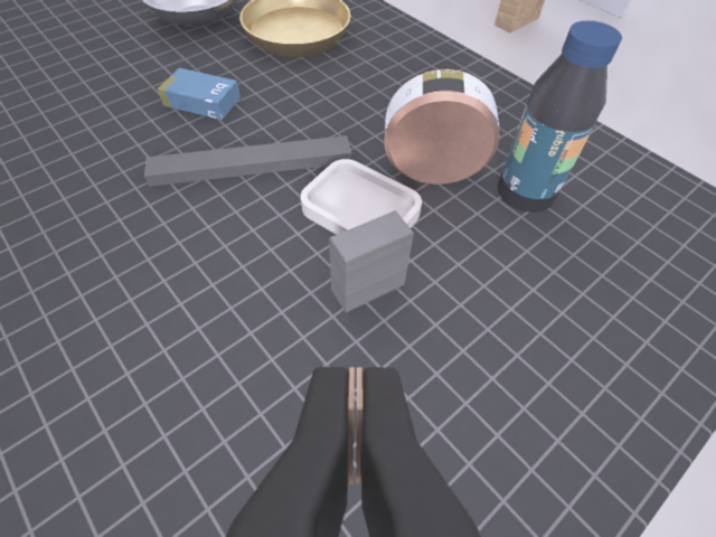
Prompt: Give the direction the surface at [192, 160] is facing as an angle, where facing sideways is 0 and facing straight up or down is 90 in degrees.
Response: 90

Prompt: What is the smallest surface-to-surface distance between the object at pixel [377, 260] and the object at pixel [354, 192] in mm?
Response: 10

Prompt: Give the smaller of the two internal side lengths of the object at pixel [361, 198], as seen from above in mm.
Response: 53

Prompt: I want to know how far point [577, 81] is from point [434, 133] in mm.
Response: 97

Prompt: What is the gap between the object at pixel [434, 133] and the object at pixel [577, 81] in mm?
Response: 11

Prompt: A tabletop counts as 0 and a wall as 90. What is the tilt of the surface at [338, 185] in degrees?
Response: 0

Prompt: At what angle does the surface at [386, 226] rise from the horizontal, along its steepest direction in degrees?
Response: 0

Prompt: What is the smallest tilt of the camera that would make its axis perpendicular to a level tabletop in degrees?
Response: 36

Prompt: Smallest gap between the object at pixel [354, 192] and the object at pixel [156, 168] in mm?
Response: 9

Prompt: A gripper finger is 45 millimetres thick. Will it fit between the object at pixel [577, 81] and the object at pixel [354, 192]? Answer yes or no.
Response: yes

